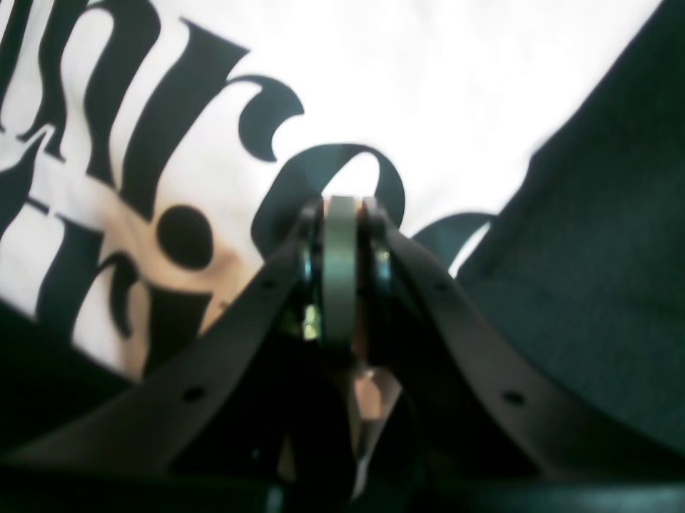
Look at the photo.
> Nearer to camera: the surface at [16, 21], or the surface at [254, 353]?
surface at [254, 353]
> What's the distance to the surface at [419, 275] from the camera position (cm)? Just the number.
8.5
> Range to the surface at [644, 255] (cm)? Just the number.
11.0
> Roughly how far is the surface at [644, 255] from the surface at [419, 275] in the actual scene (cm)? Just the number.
7.5
